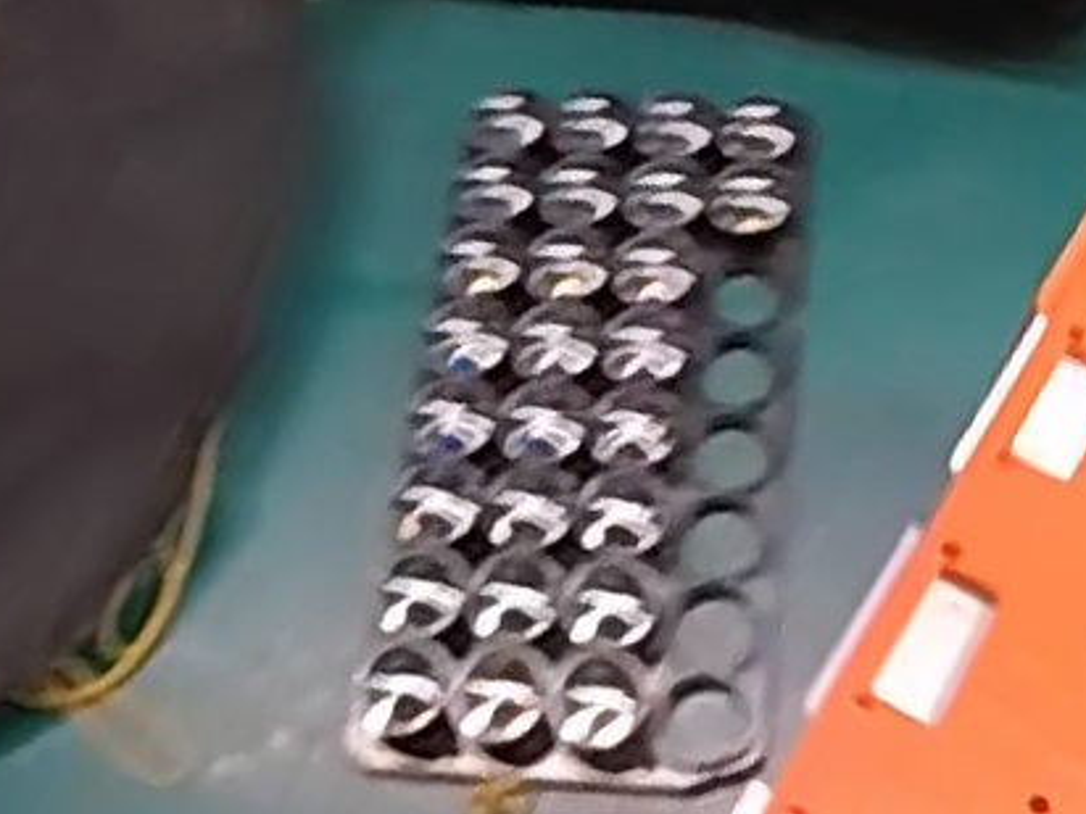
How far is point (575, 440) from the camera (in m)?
0.459
